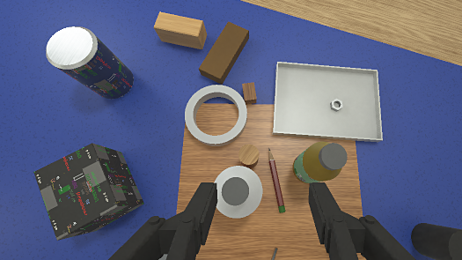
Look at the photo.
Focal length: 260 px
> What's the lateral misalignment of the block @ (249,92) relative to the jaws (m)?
0.025 meters left
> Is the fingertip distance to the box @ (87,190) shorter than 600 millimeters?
Yes
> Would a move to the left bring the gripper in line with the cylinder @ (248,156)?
Yes
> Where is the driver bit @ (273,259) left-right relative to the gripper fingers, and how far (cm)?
1.3 centimeters right
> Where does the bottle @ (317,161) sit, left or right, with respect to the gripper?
Right
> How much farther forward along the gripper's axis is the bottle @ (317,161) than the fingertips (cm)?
14.5 centimeters
